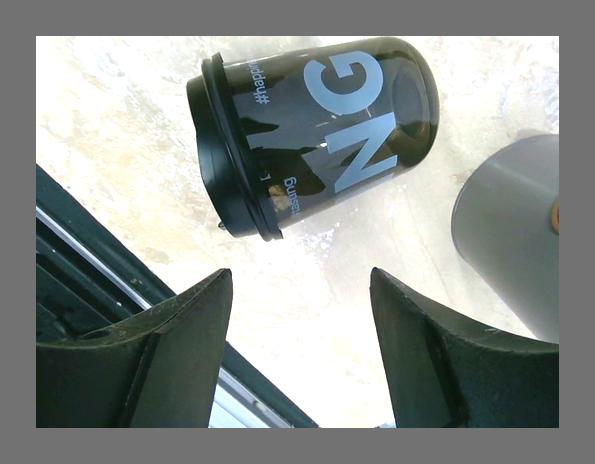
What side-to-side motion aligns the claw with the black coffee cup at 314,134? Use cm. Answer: 0.5 to the right
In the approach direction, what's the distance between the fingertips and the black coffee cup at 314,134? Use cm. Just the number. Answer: 3.0
